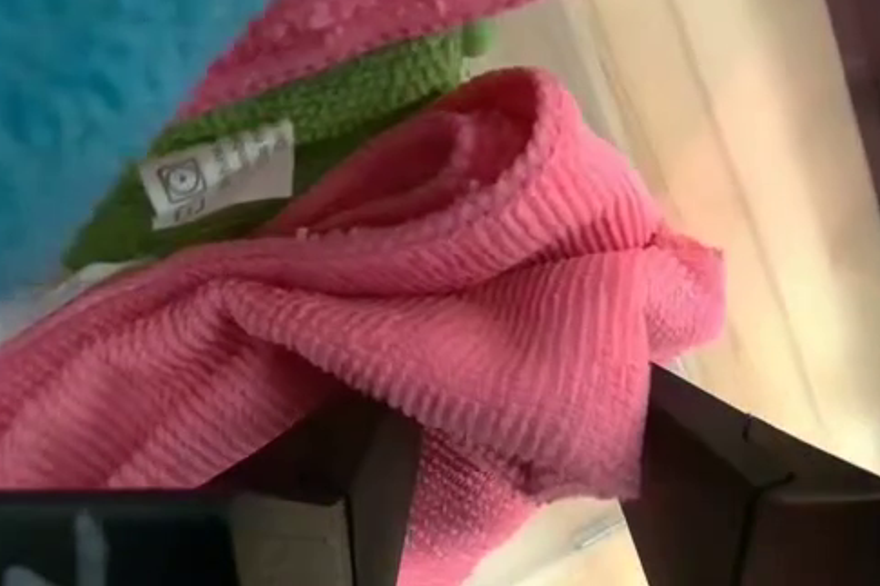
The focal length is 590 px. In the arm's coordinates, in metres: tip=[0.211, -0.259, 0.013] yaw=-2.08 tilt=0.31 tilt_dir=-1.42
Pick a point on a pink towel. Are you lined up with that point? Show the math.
Pink towel: at (429, 314)
Where the gripper would land: (520, 365)
Error right in the image ≈ -0.020 m
Error up in the image ≈ 0.016 m
Image right, in the arm's axes = (cos(yaw), sin(yaw)) = (cos(-2.08), sin(-2.08)) = (-0.487, -0.873)
Image up, in the arm's axes = (-sin(yaw), cos(yaw)) = (0.873, -0.487)
Move = error right · image right + error up · image up = -0.020 · (-0.487, -0.873) + 0.016 · (0.873, -0.487) = (0.024, 0.010) m
Goal = tip + move = (0.211, -0.259) + (0.024, 0.010) = (0.235, -0.249) m
Distance to move = √(0.024² + 0.010²) = 0.026 m
Lined up (within 0.02 m)? 0.026 ≥ 0.02, so no
